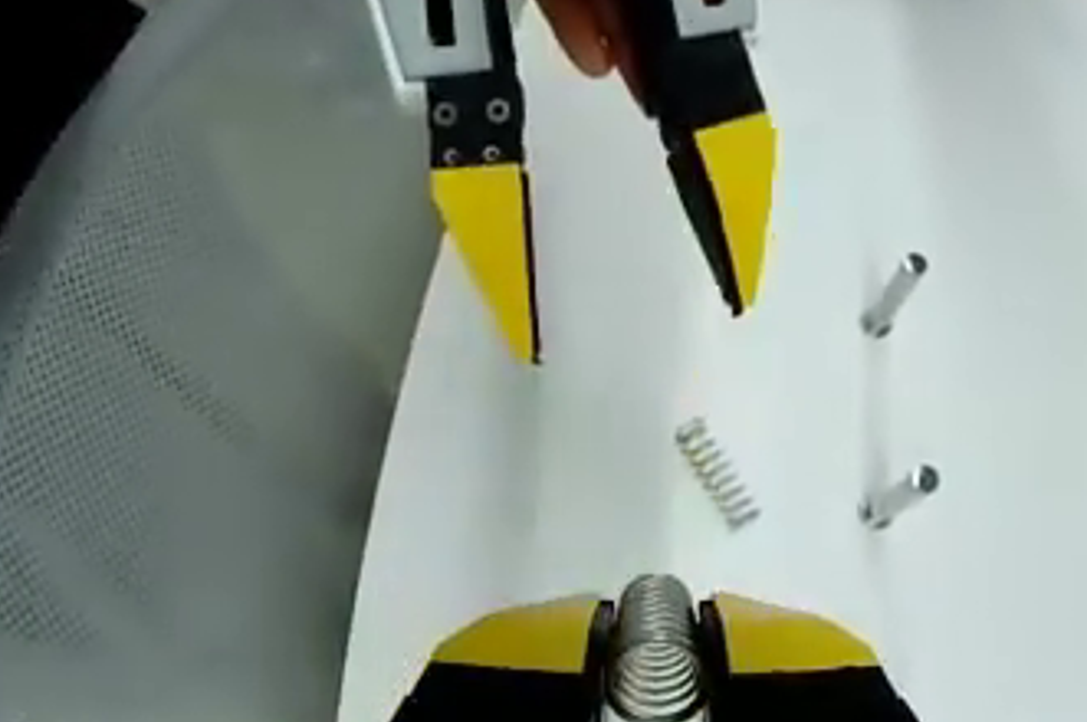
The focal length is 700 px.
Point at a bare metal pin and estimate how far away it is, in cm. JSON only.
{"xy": [911, 270], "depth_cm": 28.7}
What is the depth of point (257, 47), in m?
0.271
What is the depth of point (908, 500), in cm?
25.0
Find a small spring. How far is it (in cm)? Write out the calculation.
Pixel: (714, 467)
Endpoints: (683, 423), (751, 524)
Span in pixels = √((751 - 683)² + (524 - 423)²) = 122 px
Physical span ≈ 5.4 cm
Distance from the camera = focal length · physical span / span in pixels = 700 · 5.4 / 122 = 31.0 cm
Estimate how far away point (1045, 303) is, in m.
0.350
